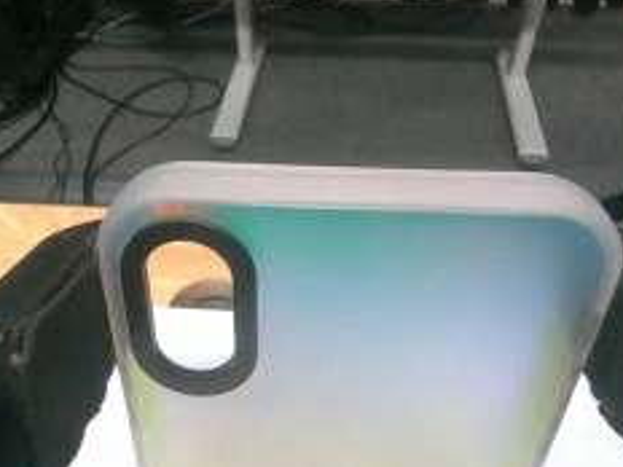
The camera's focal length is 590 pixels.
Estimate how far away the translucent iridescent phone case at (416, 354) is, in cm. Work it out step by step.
Actual size ~ 6.4 cm
Endpoints: (116, 354), (586, 354)
Apparent size = 586 - 116 = 470 px
Distance from the camera = focal length * actual size / apparent size = 590 * 6.4 / 470 = 8.0 cm
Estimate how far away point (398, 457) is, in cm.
8.8
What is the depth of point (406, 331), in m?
0.077
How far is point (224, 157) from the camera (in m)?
1.450
